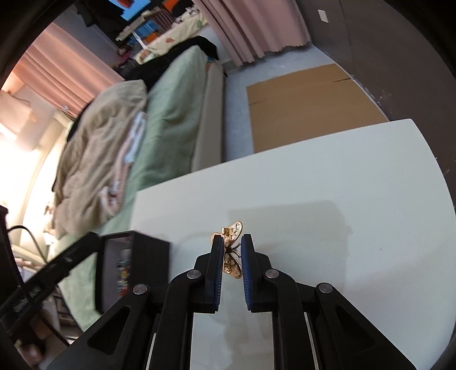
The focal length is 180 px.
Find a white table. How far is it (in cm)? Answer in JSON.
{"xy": [342, 185], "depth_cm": 13.6}
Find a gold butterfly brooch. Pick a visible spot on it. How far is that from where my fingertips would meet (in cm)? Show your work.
Where the fingertips would meet: pixel (231, 244), depth: about 12.9 cm
Gold butterfly brooch: pixel (232, 250), depth: about 12.7 cm
Forward = object depth - fingertip depth = 12.7 - 12.9 = -0.2 cm
Right of the fingertips: about 0.1 cm
Down from the fingertips: about 0.5 cm
Distance = sqrt(forward^2 + right^2 + down^2) = sqrt((-0.2)^2 + 0.1^2 + 0.5^2) = 0.5 cm
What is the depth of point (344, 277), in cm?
10.7
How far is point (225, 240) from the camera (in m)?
0.130
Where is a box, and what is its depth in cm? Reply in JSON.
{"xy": [134, 265], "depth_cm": 14.9}
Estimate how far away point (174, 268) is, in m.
0.189
